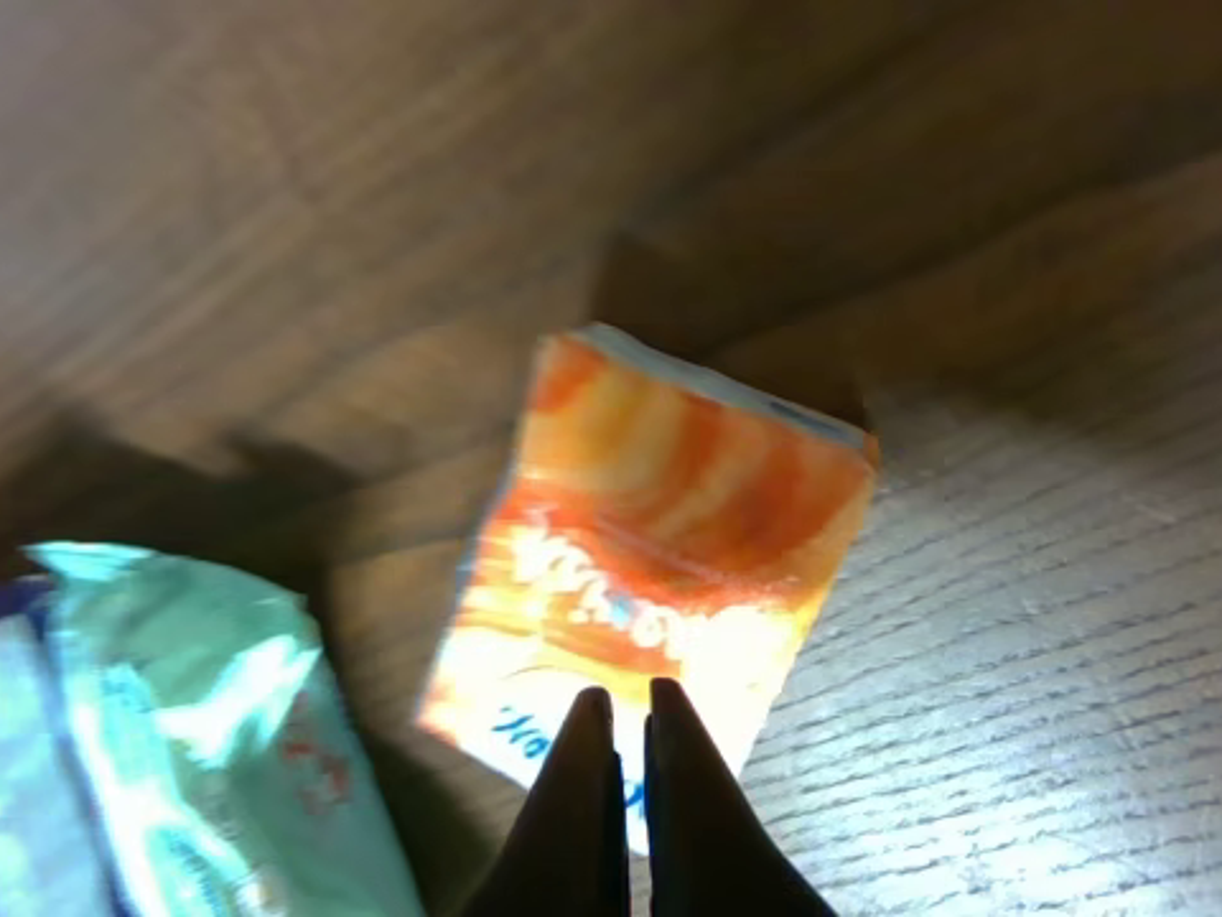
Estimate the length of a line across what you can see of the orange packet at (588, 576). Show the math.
Real size ≈ 5.2 cm
Edges: (478, 532), (792, 659)
Size in pixels = sqrt((792 - 478)^2 + (659 - 532)^2) = 339 px
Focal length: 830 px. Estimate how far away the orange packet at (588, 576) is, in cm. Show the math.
Depth = focal length * real size / size in pixels = 830 * 5.2 / 339 = 12.7 cm
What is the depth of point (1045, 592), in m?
0.13
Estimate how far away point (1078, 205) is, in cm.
12.0
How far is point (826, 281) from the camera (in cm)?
13.4
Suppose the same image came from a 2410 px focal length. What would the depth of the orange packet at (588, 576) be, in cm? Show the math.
Depth = focal length * real size / size in pixels = 2410 * 5.2 / 339 = 37.0 cm
